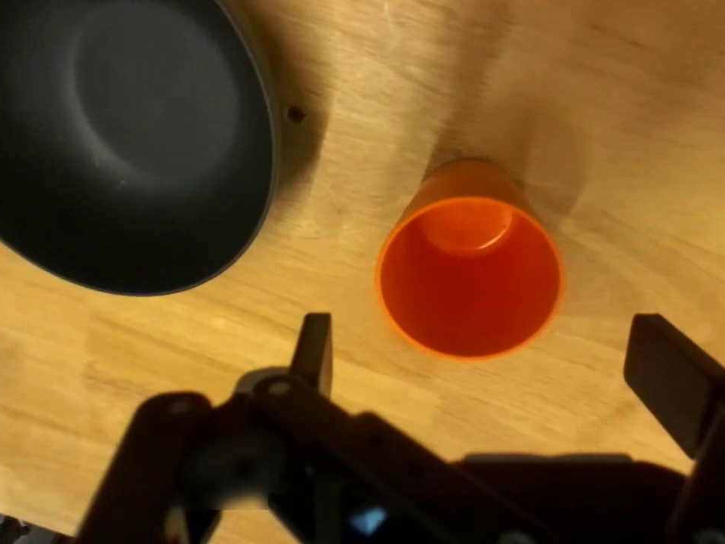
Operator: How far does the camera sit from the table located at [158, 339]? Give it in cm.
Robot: 38.4 centimeters
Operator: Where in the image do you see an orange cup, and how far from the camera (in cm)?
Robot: [470, 264], 29.4 centimeters
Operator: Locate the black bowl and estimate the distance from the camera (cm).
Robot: [91, 143], 31.7 centimeters
